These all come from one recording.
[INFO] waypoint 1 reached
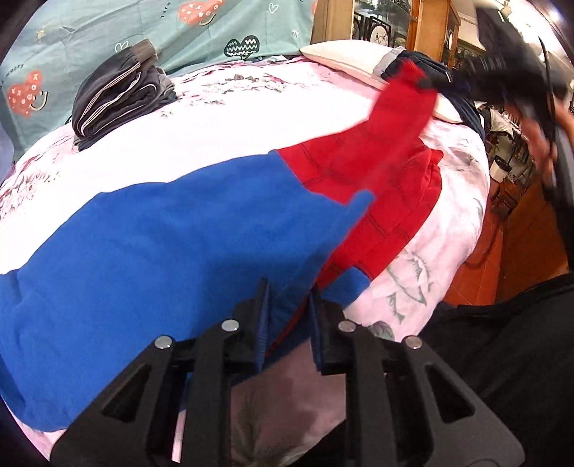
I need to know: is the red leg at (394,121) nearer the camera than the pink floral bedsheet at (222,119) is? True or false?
True.
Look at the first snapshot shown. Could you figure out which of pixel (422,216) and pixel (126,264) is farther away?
pixel (422,216)
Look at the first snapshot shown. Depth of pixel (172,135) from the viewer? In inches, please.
11.6
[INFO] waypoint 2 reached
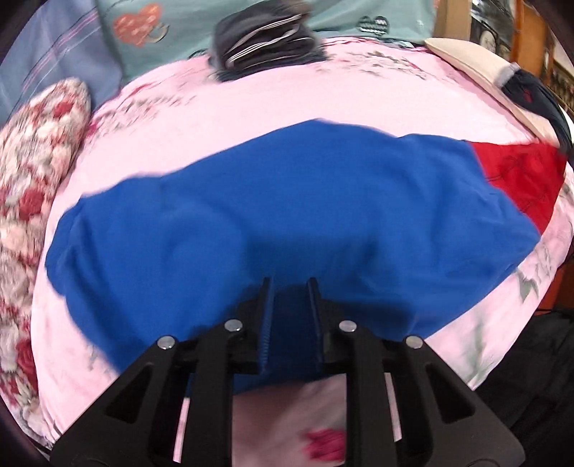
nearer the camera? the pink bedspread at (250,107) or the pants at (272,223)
pants
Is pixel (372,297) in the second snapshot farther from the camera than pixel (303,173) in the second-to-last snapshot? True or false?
False.
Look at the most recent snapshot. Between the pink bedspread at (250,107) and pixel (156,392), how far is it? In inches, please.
13.0
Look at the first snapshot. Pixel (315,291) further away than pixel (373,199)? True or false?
False.
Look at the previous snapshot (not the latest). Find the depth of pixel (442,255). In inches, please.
5.7
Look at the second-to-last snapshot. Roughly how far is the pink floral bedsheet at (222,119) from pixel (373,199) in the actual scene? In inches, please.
11.3
